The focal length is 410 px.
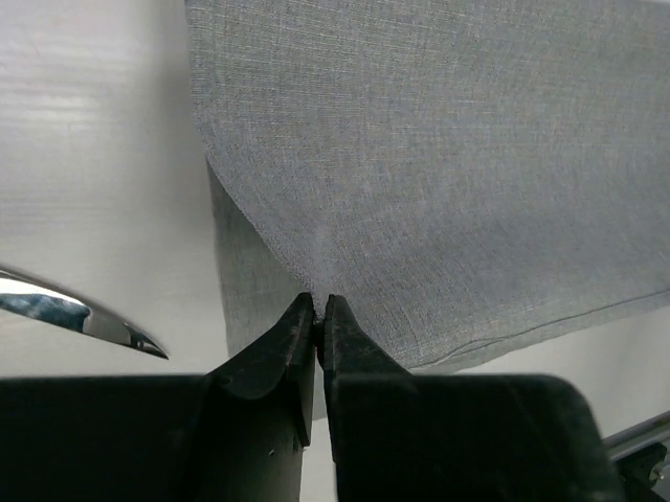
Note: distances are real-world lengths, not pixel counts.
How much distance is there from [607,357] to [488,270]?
0.797 ft

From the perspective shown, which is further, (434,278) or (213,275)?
(434,278)

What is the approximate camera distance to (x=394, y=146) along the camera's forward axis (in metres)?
0.25

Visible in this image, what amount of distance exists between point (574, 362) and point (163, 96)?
0.42 m

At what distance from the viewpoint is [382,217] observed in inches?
9.82

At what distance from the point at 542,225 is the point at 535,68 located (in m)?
0.11

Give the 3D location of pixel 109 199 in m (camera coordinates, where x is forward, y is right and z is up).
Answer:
(0.191, -0.106, 0.024)

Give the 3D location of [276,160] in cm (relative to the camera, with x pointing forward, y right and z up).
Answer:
(22.0, -3.1, 4.9)

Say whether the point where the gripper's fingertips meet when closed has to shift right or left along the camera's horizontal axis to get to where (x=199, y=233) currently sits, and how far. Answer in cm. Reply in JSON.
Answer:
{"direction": "left", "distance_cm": 6.5}

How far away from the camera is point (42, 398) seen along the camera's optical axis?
0.106ft

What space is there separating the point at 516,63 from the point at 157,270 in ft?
0.82

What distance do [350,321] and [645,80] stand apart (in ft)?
1.12

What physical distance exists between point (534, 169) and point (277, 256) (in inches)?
7.75

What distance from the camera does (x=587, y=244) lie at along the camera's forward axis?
0.33m

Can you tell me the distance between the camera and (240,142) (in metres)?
0.21

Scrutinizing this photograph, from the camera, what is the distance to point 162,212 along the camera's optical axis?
0.20 meters

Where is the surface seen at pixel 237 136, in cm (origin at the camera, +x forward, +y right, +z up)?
(21.0, -5.0, 5.9)

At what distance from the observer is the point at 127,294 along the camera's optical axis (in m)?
0.21

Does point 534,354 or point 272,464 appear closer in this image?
point 272,464

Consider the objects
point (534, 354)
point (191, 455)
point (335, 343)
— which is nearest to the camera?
point (191, 455)

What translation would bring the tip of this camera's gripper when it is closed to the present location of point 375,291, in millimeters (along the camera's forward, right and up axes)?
(95, 30, -8)

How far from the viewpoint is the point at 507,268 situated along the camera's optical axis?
11.44 inches

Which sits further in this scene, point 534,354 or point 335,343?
point 534,354

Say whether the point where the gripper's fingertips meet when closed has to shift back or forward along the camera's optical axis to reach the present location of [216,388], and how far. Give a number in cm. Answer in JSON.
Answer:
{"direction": "back", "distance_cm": 10.9}

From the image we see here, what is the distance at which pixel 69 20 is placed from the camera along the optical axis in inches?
6.53

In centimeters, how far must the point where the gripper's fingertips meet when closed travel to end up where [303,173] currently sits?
9.8

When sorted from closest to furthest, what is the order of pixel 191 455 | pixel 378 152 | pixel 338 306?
pixel 191 455 → pixel 338 306 → pixel 378 152
